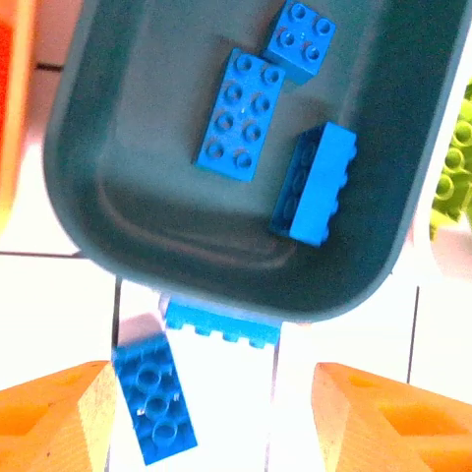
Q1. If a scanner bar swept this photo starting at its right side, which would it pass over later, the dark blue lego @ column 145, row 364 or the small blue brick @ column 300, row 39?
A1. the dark blue lego

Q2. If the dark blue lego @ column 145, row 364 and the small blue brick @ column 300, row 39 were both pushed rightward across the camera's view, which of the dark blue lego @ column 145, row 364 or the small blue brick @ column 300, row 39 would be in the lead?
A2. the small blue brick

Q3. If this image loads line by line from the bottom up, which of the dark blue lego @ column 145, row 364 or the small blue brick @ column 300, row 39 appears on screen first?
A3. the dark blue lego

